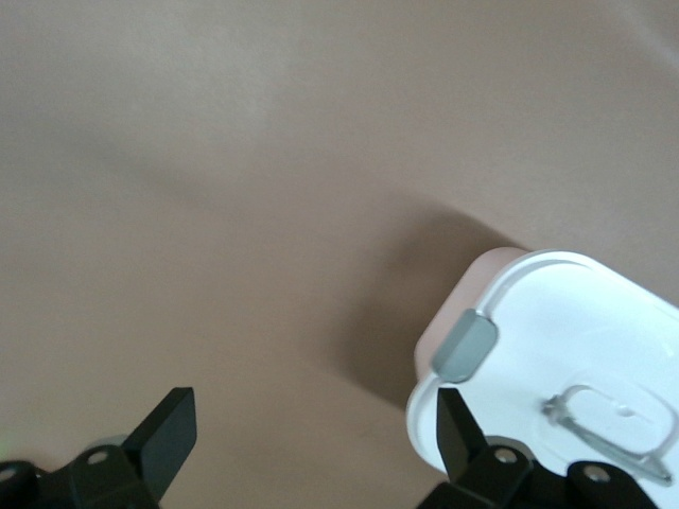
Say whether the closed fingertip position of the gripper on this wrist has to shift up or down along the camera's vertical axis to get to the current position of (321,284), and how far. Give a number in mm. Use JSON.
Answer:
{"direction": "up", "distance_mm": 30}

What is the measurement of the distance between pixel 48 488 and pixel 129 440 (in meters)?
0.02

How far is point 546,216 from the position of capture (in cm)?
47.9

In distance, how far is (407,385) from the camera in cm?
53.9

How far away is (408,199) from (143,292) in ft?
1.17

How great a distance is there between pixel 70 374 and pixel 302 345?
12.96 inches

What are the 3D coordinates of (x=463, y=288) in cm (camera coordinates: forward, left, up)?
(46.6, -13.6, -3.4)

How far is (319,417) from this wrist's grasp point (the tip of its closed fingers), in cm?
42.3

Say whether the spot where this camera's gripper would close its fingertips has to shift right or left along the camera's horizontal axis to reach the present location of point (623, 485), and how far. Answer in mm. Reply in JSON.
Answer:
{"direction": "right", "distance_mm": 74}

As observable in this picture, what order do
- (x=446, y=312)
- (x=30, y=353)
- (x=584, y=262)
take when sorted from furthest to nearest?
(x=30, y=353), (x=446, y=312), (x=584, y=262)

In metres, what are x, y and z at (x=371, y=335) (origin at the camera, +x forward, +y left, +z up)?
(0.526, -0.037, -0.098)

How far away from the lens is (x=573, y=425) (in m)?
0.39

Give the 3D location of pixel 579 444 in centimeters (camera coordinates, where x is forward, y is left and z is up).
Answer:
(39.4, -22.9, -18.0)

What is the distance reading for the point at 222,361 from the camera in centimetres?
54.6

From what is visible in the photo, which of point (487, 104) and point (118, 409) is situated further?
point (118, 409)

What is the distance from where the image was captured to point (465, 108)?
455 millimetres

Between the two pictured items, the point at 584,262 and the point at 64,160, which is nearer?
the point at 584,262

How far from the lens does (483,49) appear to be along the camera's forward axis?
0.44 metres

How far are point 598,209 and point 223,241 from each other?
0.45 metres

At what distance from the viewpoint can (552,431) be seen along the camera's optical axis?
390 millimetres

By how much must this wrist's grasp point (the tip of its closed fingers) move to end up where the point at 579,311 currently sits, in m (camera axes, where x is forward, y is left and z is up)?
(0.194, -0.219, 0.016)

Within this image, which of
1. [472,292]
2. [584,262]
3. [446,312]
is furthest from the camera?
[446,312]

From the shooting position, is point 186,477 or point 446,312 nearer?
point 446,312

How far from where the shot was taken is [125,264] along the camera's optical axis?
520mm

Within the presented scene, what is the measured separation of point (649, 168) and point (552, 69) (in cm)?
15.9

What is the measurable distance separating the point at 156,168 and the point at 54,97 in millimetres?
140

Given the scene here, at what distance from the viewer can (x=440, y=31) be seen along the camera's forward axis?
43.8cm
